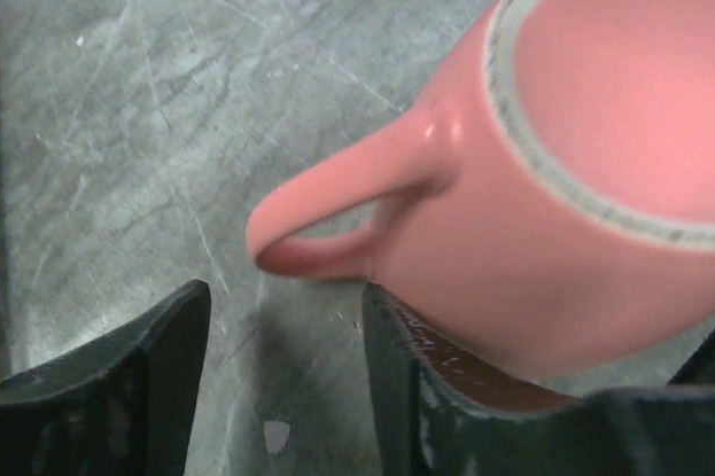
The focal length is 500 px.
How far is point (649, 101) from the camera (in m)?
0.08
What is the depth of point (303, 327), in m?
0.17
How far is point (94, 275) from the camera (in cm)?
17.8
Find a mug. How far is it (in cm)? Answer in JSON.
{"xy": [576, 178], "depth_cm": 7.6}
